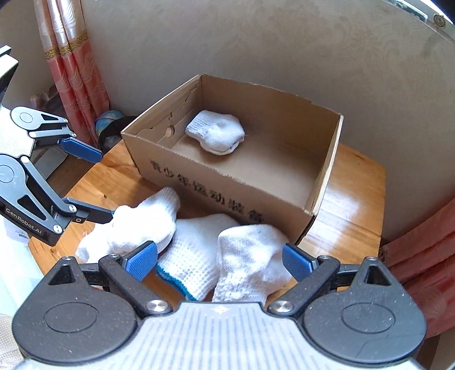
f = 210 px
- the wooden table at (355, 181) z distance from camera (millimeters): 347
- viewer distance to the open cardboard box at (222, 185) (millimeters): 242
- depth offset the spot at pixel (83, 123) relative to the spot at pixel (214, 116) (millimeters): 554
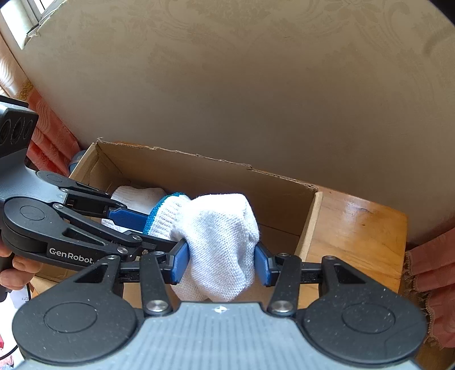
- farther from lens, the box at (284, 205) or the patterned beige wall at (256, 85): patterned beige wall
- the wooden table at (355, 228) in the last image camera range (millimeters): 221
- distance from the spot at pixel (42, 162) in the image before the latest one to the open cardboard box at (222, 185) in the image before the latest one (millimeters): 1597
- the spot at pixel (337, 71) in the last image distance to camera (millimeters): 253
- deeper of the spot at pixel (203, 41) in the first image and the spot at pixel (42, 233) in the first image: spot at pixel (203, 41) in the first image
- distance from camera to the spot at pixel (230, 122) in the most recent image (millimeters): 461
